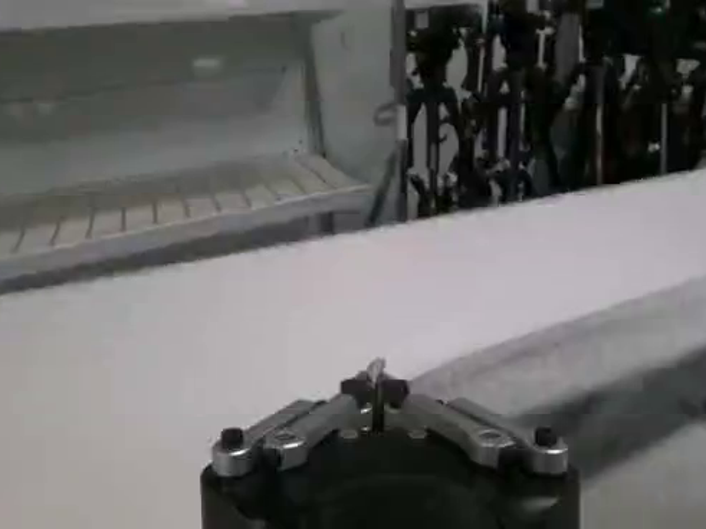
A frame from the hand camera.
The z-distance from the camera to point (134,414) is 32.8 cm.
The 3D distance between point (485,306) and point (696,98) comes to 131.3 cm.
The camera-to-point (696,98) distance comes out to 132.0 cm.
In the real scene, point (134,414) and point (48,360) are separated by 12.3 cm, point to point.
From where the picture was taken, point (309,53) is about 116.9 cm away.
